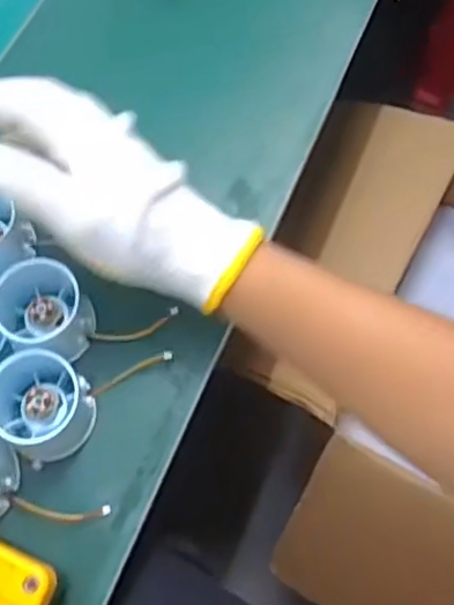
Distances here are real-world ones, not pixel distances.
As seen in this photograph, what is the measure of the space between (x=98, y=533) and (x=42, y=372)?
0.101 metres

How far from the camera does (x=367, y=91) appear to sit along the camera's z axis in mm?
1483

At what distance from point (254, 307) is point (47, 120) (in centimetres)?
15.5

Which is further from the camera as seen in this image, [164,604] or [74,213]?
[164,604]

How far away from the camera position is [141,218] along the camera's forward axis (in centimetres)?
36.0

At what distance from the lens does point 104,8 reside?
599 millimetres

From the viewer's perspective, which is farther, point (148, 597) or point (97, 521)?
point (148, 597)

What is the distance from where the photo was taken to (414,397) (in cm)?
38.3

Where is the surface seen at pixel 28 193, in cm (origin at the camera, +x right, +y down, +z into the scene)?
(-10.0, -5.5, 34.5)

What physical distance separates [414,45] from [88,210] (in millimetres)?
1229

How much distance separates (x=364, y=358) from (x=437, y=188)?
48.6cm

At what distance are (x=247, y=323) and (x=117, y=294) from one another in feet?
0.335

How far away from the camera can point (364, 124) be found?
89.6 cm

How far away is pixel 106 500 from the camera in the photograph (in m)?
0.415

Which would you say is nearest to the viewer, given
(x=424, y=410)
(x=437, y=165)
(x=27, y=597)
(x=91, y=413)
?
(x=27, y=597)

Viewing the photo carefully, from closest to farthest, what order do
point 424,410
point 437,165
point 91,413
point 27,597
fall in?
point 27,597 → point 424,410 → point 91,413 → point 437,165

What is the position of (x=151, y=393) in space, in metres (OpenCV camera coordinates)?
(-0.047, 0.056, 0.441)

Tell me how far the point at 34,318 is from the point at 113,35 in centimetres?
31.0

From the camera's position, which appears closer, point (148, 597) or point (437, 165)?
point (148, 597)

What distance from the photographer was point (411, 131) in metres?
0.863

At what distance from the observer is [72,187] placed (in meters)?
0.355

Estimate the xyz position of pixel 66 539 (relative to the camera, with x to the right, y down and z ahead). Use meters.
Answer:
(-0.092, 0.135, 0.408)

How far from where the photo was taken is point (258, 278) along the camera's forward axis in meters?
0.382
